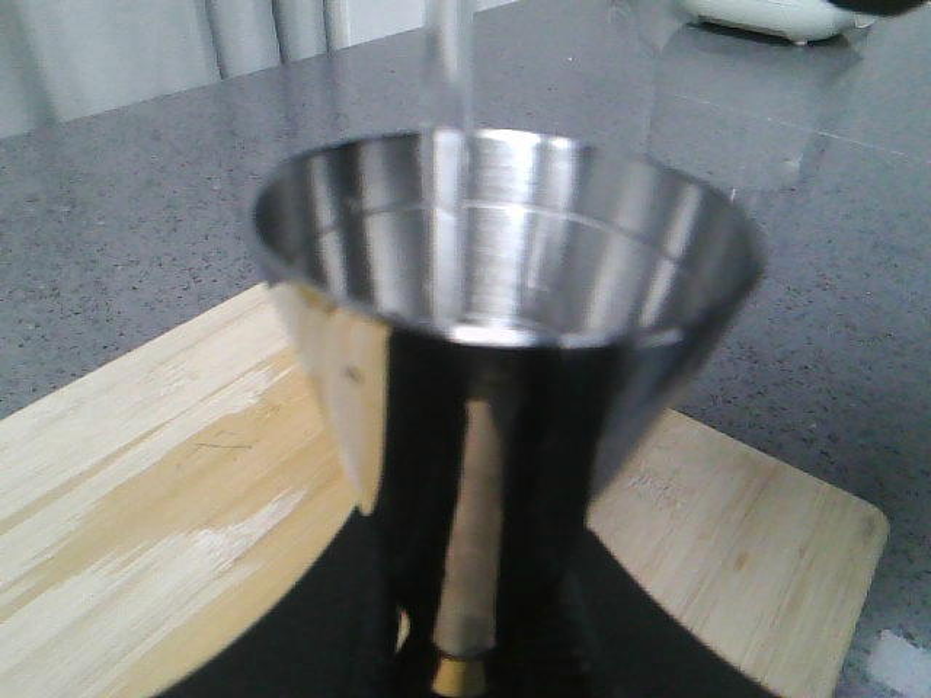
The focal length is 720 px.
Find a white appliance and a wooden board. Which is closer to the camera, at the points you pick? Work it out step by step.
White appliance: pixel (816, 22), depth ~ 73.8 cm
Wooden board: pixel (172, 487), depth ~ 25.0 cm
Compare the depths: 25.0 < 73.8
Answer: wooden board
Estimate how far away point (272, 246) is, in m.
0.07
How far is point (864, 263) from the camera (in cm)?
42.1
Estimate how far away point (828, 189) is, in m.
0.50
